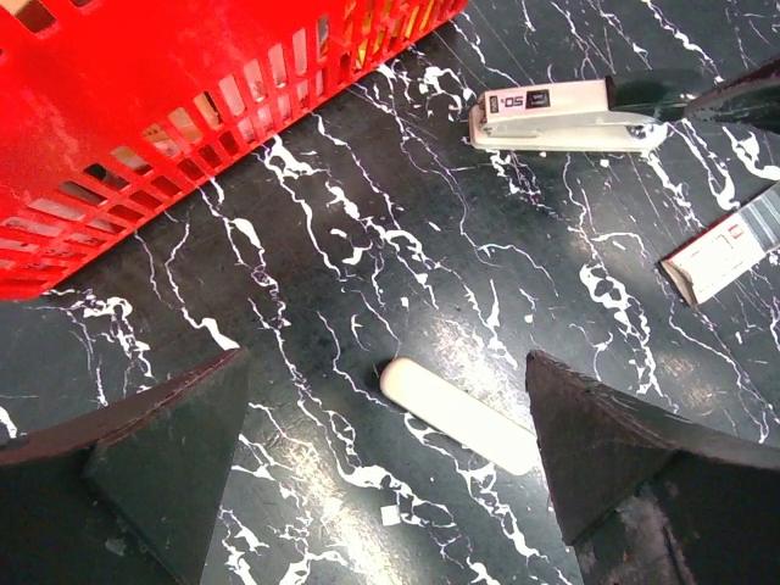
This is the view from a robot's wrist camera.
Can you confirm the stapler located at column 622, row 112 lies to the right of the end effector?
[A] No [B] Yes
B
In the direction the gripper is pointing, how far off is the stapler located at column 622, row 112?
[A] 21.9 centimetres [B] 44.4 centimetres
A
